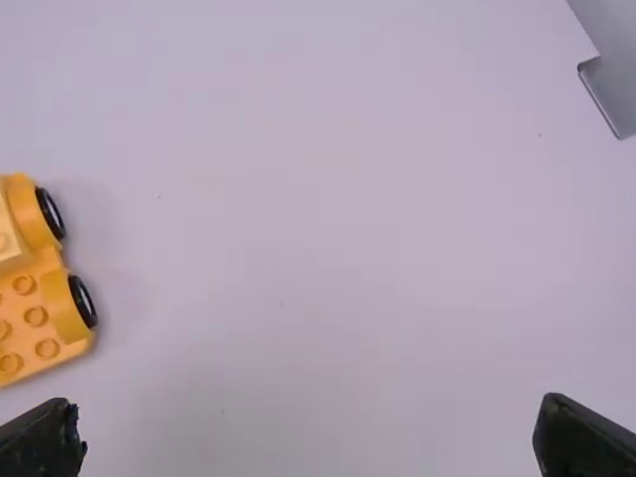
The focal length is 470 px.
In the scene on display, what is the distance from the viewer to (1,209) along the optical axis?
200 mm

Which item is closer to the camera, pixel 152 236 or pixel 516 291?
pixel 152 236

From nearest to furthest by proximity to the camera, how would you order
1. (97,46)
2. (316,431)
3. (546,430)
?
(546,430), (316,431), (97,46)

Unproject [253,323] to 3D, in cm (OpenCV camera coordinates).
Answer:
(-3.5, 4.5, 24.8)

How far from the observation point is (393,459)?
0.808ft

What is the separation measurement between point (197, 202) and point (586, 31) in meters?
0.341

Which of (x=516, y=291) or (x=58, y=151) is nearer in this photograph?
(x=58, y=151)

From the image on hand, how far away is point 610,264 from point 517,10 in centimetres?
19.8

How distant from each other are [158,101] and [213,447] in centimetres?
19.1

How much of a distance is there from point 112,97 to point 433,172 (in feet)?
0.643

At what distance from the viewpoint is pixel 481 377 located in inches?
10.64

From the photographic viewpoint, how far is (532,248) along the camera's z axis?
0.992 feet

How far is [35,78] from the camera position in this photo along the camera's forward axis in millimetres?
257

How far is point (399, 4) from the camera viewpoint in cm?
33.1

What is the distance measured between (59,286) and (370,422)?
16.8 centimetres

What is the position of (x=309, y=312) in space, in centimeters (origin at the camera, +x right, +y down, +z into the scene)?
(-0.5, 4.1, 25.7)

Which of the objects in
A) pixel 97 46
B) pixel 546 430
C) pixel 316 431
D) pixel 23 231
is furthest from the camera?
pixel 97 46

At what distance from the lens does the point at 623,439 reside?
0.237ft

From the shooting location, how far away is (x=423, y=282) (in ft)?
0.912

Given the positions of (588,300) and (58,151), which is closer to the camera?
(58,151)

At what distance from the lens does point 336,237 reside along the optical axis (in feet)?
0.895

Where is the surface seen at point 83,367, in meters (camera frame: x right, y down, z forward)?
(-0.114, 0.063, 0.224)
